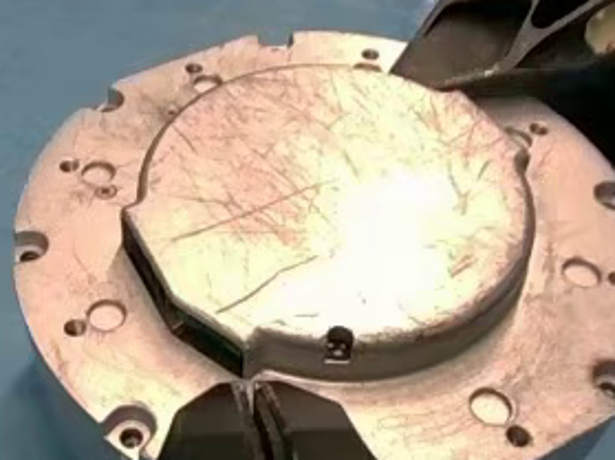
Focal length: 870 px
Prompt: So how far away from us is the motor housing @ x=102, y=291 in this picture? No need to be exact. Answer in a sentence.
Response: I'd say 12 centimeters.

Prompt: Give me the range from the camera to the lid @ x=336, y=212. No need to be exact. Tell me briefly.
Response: Around 12 centimeters.

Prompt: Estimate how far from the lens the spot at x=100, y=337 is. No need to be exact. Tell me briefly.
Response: Estimated at 11 centimeters.

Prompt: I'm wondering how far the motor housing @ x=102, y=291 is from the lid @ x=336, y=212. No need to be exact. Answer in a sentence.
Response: I'd say 3 centimeters.

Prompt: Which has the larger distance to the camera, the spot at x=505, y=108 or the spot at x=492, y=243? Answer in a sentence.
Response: The farther one is the spot at x=505, y=108.

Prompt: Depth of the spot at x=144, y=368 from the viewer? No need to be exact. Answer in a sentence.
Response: I'd say 11 centimeters.

